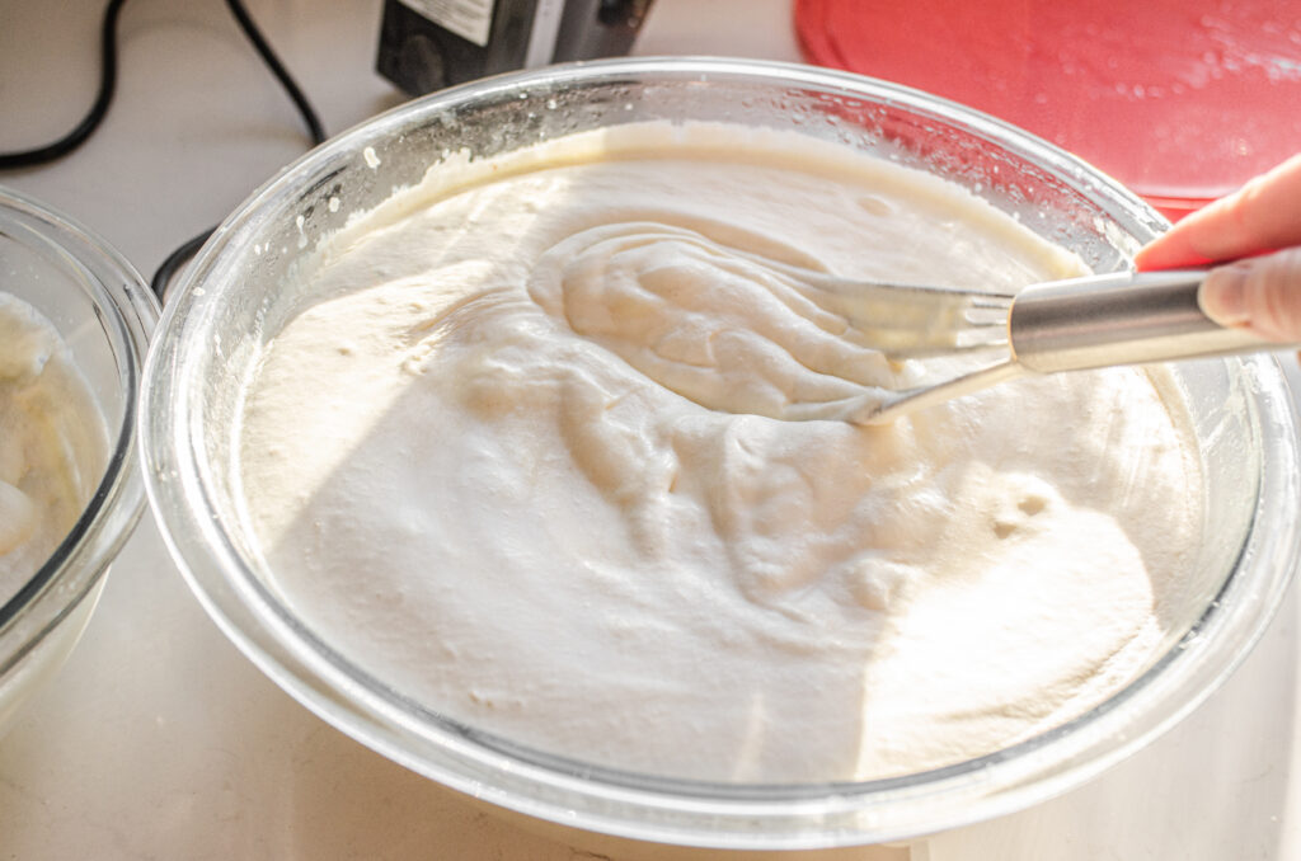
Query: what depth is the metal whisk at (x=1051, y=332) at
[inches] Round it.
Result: About 14 inches
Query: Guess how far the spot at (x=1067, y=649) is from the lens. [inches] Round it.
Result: About 16 inches
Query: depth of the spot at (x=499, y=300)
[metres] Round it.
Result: About 0.48 metres
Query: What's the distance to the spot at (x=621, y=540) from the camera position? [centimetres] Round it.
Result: About 41 centimetres
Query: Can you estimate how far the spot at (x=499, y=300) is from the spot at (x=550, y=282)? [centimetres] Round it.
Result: About 2 centimetres
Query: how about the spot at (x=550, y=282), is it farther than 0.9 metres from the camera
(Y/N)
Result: N
